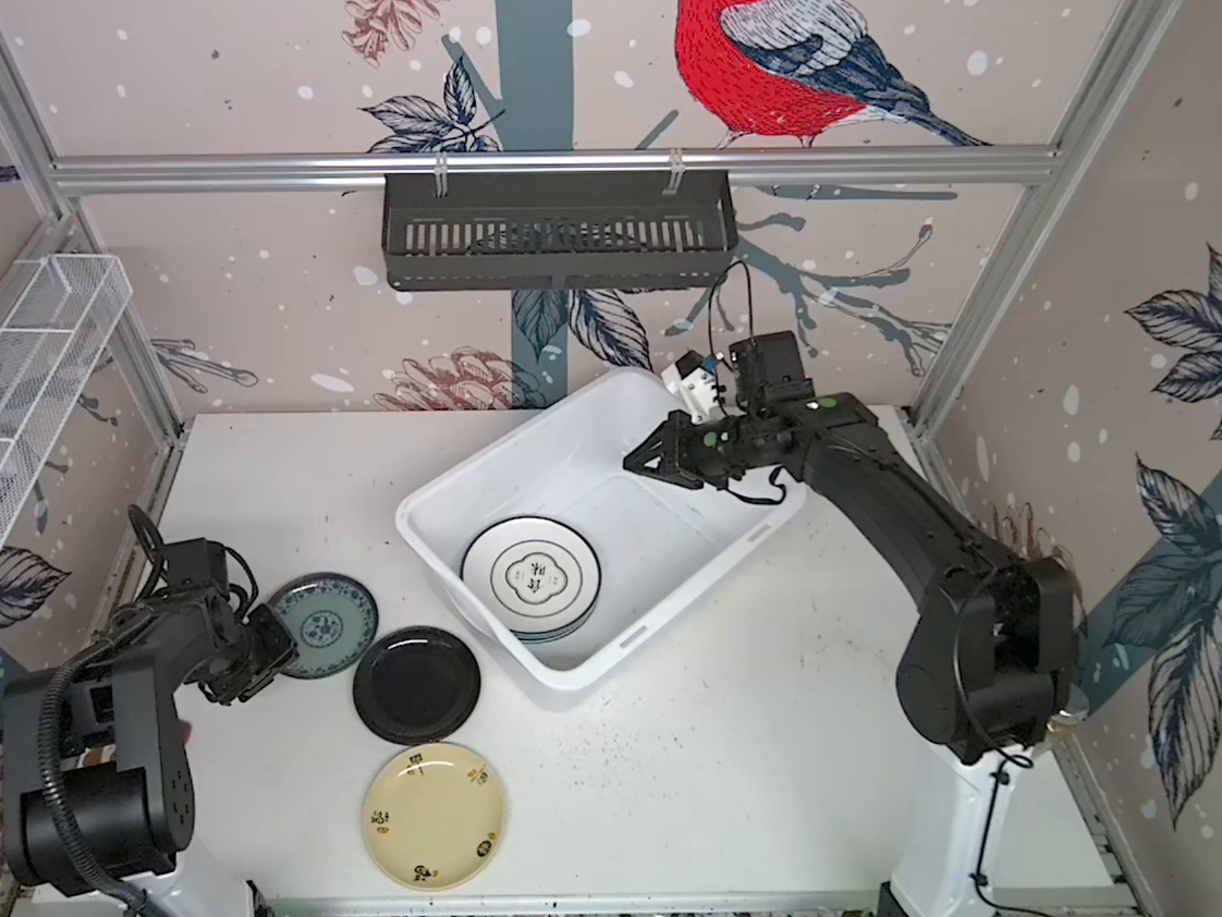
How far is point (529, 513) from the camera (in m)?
1.111
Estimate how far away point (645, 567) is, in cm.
105.7
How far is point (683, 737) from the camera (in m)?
0.912
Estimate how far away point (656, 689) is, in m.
0.946
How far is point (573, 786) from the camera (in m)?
0.873
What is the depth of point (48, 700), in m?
0.486
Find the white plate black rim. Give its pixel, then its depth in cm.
(540, 576), 102.3 cm
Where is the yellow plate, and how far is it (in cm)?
(434, 812), 85.1 cm
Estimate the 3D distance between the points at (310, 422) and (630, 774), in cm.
70.2
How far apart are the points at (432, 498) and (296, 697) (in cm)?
28.4
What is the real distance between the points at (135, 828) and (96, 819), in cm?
7.8
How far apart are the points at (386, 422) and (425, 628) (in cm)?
40.1
